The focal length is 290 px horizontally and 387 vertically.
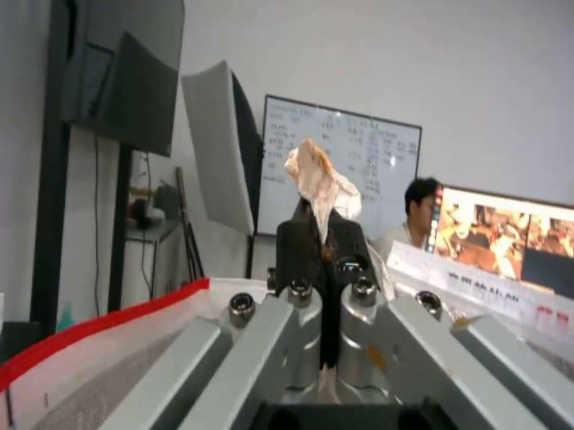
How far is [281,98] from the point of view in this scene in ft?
9.192

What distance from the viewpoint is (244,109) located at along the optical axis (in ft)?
5.605

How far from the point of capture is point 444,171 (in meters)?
3.097

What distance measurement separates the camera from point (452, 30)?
294.8 cm

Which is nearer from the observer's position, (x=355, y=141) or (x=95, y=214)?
(x=95, y=214)

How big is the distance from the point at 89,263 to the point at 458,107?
131.26 inches

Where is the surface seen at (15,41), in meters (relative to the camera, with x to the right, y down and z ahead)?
(-0.611, -0.287, 0.653)

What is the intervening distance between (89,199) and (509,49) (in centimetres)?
383.0

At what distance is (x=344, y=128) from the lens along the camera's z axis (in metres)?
2.918

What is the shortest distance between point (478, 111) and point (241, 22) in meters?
2.521

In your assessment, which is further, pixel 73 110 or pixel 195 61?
pixel 195 61

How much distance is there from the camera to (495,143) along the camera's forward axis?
10.167 ft

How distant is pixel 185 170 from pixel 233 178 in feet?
4.342

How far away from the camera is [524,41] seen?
3032 mm

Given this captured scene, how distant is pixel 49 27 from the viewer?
2.401 ft

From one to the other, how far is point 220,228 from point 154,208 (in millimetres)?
782

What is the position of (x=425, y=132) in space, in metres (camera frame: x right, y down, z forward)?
(1.434, -0.622, 3.035)

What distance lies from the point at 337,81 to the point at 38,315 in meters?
2.688

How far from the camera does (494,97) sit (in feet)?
10.010

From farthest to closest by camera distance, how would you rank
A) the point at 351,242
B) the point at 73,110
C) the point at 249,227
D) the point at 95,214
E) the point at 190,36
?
the point at 190,36, the point at 249,227, the point at 95,214, the point at 73,110, the point at 351,242

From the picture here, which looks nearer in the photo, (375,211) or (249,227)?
(249,227)

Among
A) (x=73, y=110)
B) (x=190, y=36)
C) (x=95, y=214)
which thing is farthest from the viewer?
(x=190, y=36)

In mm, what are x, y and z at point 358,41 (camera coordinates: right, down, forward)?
(692, -1262, 2863)
